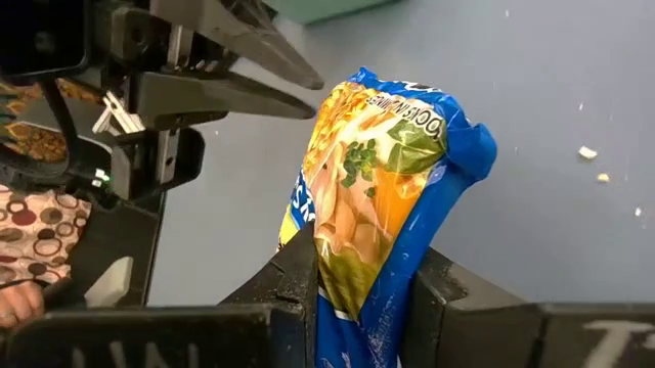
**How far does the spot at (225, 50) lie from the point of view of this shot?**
6.8 inches.

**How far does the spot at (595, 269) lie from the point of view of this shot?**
4.3 inches.

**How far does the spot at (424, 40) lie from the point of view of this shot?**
8.4 inches.

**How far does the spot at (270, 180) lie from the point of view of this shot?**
10.8 inches.

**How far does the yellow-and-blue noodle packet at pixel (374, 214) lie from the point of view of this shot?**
3.0 inches.

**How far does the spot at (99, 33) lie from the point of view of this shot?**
5.9 inches.

